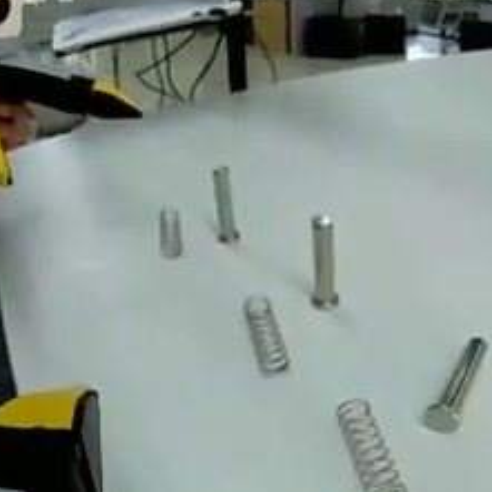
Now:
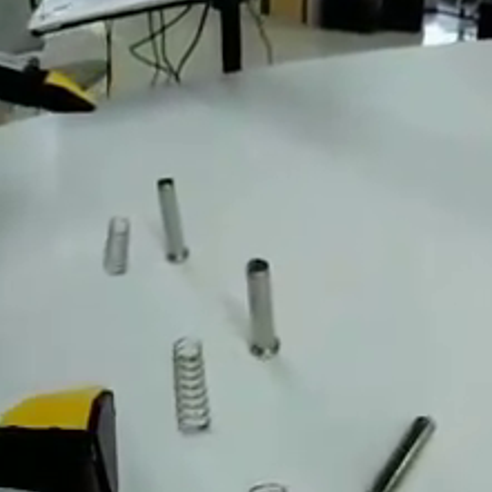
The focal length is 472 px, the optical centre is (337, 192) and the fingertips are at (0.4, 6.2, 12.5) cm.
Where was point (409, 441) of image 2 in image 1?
[468, 357]
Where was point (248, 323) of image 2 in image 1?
[311, 279]
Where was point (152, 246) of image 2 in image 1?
[203, 231]
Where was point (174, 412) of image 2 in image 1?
[254, 358]
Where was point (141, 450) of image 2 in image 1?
[227, 392]
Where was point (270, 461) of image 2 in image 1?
[348, 387]
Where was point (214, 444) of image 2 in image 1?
[295, 379]
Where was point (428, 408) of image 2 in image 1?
[478, 332]
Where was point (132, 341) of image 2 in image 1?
[197, 312]
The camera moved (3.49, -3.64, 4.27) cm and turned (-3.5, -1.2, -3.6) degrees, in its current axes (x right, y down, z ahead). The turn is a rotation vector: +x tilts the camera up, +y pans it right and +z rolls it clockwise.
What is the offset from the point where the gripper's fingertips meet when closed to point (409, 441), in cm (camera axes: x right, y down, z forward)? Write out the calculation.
Match in image 1: (468, 357)
Lens distortion: too large to triangulate
Depth ≈ 19.3 cm
Right of the camera ≈ 3.3 cm
Down from the camera ≈ 11.4 cm
Offset = (right, down, depth) − fingertips = (3.3, 11.4, 19.3) − (0.4, 6.2, 12.5) = (2.9, 5.2, 6.8) cm
Between the fingers? no
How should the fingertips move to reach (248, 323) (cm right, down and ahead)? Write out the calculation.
Match in image 1: (311, 279)
Lens distortion: small
Without the rotation = (311, 279) rotated by (3.5, 1.2, 3.6) degrees = (317, 248)
Parallax in y = 248 − 323 = -75 px
Pixels from centre = 248 − 192 = 56 px
Depth = (focal length × move down − pixels from centre × move ahead) ÷ parallax = (472 × (-3.64) − 56 × 4.27) ÷ (-75) = (-1718.08 − 239.12) ÷ (-75) = -1957.2 ÷ (-75) = 26.1 cm
Right of the camera ≈ -5.1 cm
Down from the camera ≈ 7.6 cm
Offset = (right, down, depth) − fingertips = (-5.1, 7.6, 26.1) − (0.4, 6.2, 12.5) = (-5.5, 1.4, 13.6) cm
Between the fingers? no
